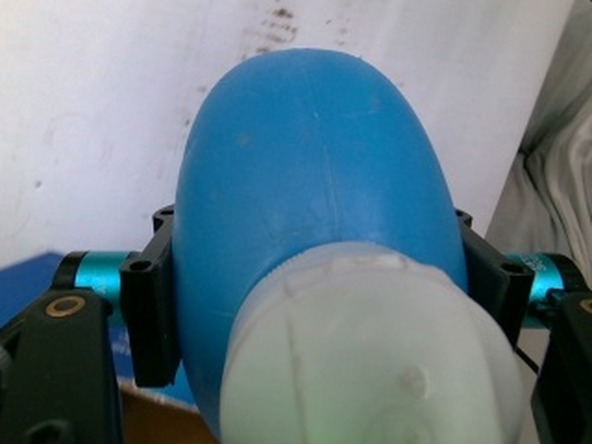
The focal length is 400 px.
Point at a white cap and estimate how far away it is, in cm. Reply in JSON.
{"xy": [370, 359], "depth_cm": 5.2}
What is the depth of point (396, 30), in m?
0.348
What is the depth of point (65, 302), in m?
0.075
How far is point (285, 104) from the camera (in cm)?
8.7
